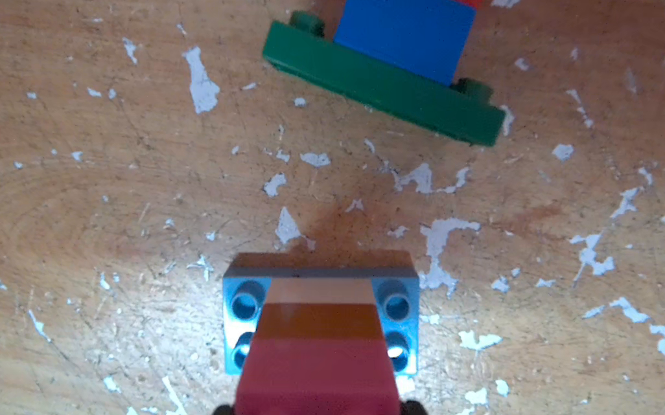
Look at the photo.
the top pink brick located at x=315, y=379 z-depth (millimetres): 83
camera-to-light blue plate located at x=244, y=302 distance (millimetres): 141
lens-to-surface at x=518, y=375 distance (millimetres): 157
